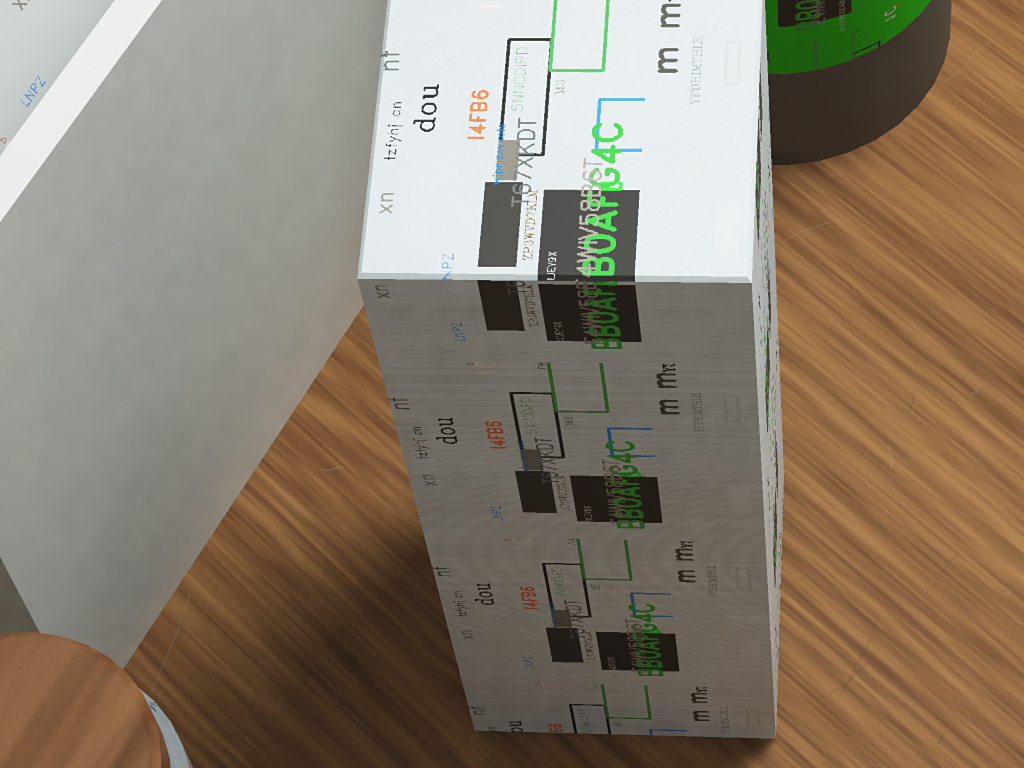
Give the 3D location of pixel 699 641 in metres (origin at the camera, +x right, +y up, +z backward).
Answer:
(0.040, -0.055, -0.679)

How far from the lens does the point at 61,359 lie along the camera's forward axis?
654 mm

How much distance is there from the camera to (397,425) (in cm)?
60.3

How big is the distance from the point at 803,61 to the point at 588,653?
164 millimetres

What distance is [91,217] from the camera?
0.641m

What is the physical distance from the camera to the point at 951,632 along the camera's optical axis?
73.2 centimetres

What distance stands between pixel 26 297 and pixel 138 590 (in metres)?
0.126

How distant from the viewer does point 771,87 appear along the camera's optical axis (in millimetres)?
771

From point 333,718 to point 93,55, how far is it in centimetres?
18.5

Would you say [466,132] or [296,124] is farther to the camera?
[296,124]

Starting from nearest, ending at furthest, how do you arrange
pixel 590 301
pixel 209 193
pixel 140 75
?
pixel 590 301 → pixel 140 75 → pixel 209 193

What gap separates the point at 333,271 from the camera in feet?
2.510

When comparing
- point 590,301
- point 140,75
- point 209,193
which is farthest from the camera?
point 209,193

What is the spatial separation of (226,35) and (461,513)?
115 mm

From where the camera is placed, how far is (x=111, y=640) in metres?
0.735

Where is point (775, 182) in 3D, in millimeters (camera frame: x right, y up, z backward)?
(67, 51, -798)

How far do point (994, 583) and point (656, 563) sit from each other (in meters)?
0.123

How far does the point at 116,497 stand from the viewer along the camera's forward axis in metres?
0.706

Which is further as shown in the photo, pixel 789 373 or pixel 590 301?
pixel 789 373

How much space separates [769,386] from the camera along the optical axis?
646mm

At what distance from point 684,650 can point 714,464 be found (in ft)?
0.284

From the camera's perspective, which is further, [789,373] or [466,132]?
[789,373]

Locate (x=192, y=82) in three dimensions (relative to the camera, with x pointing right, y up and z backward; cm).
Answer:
(-6.6, 6.3, -65.7)
